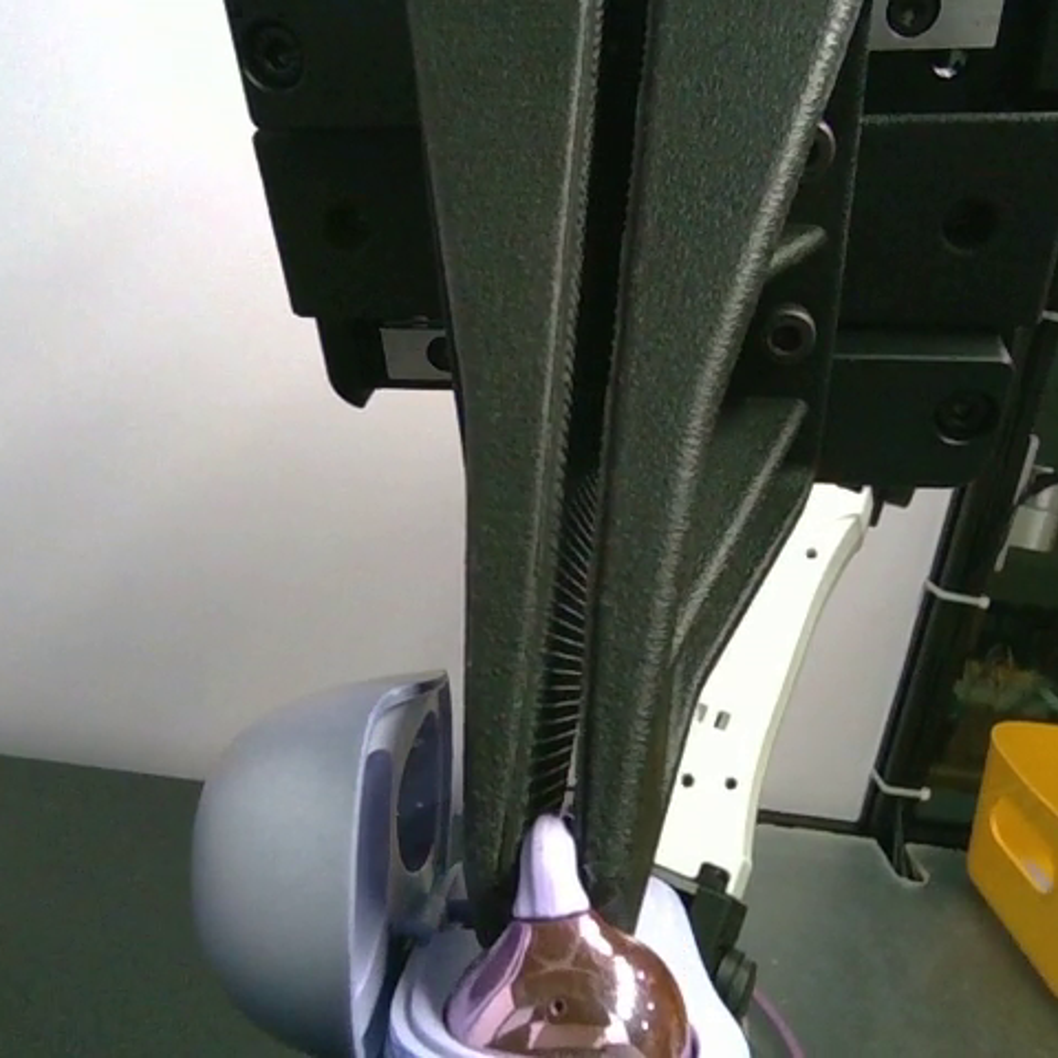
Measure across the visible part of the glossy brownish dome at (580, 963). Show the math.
True size ≈ 1.5 cm
Edges: (508, 929), (685, 1014)
Size in the image = √((685 - 508)² + (1014 - 929)²) = 196 px
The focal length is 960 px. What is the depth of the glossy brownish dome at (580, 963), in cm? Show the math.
Distance = focal length × true size / size in the image = 960 × 1.5 / 196 = 7.3 cm
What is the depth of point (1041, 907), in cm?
60.8
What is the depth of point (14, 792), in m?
0.629
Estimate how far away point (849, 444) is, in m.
0.133
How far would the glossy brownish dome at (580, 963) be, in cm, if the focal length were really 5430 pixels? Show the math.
Distance = focal length × true size / size in the image = 5430 × 1.5 / 196 = 41.6 cm
